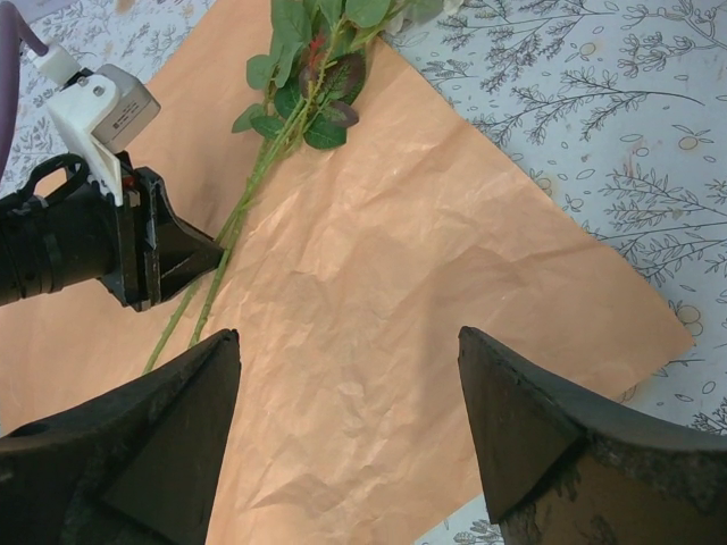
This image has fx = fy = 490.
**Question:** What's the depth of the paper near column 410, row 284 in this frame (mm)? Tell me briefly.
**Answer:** In camera coordinates, the paper near column 410, row 284 has a depth of 329 millimeters.

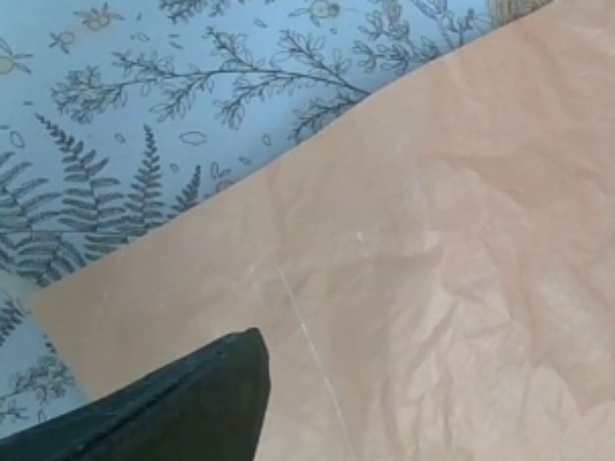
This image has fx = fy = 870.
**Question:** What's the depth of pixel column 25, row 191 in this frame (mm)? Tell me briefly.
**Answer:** In camera coordinates, pixel column 25, row 191 has a depth of 389 millimeters.

